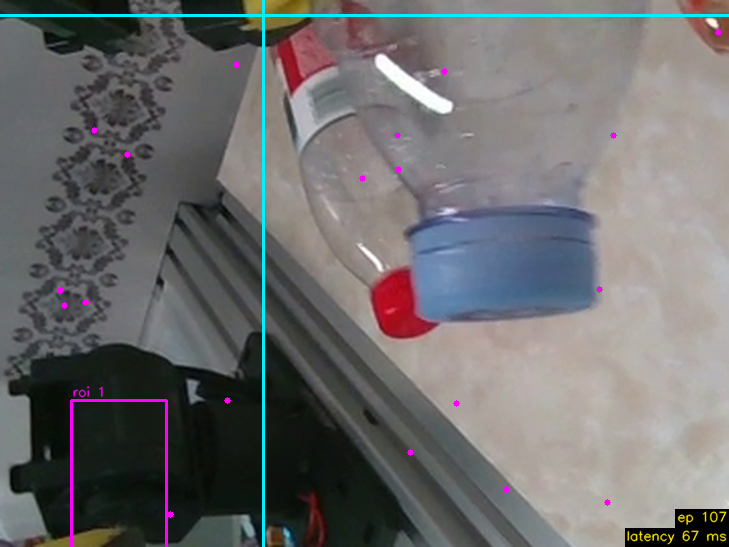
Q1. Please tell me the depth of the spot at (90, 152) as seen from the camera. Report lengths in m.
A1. 0.667m.

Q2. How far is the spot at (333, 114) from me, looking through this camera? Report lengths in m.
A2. 0.383m.

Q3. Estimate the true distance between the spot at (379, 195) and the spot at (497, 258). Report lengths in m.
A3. 0.258m.

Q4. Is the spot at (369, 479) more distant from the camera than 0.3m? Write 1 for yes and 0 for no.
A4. 1

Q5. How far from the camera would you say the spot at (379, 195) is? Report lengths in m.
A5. 0.378m.

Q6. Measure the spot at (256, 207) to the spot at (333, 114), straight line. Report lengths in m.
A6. 0.210m.

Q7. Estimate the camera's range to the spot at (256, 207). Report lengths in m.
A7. 0.582m.

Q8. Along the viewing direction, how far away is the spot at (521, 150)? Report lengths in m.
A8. 0.126m.

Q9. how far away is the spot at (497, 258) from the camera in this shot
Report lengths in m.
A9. 0.123m.

